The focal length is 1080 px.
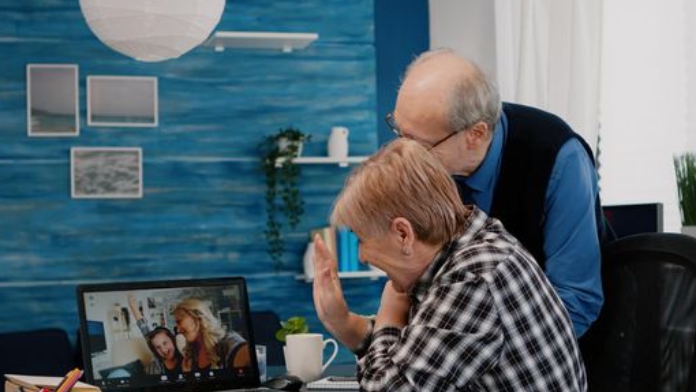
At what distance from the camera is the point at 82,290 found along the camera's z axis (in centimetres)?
240

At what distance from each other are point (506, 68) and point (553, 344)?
3353 millimetres

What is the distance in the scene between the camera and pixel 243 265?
5384 mm

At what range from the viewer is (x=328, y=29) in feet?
18.2

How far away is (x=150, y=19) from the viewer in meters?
3.39

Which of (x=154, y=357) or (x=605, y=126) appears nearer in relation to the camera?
(x=154, y=357)

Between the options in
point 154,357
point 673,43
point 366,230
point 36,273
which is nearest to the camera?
point 366,230

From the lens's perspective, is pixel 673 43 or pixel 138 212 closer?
pixel 673 43

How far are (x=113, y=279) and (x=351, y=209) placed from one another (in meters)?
3.62

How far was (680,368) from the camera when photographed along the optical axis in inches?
77.5

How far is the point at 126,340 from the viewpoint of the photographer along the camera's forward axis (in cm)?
239

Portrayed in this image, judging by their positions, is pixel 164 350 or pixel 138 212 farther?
pixel 138 212

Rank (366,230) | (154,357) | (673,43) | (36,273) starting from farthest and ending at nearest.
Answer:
(36,273), (673,43), (154,357), (366,230)

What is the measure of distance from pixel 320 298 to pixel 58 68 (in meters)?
3.47

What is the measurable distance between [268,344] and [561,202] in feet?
9.06

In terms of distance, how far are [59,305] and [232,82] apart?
137 centimetres

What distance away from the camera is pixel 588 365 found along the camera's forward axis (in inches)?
86.4

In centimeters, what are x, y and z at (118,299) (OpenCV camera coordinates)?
(-52, 23, 243)

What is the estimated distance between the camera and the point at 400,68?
571 cm

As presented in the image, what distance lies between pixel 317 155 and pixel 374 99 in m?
0.43

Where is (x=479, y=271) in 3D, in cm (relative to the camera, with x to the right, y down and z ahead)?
(21, 12, 172)

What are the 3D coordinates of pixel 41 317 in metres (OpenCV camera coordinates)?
(-1.46, 0.58, 5.13)

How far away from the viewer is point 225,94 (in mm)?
5397
